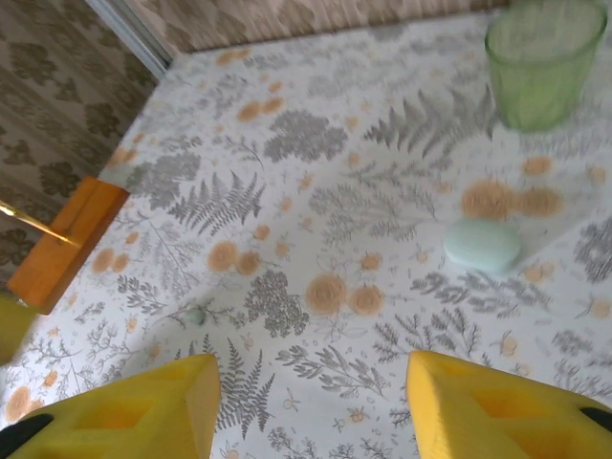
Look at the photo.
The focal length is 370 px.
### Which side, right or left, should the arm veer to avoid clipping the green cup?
left

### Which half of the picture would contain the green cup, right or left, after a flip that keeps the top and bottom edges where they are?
left

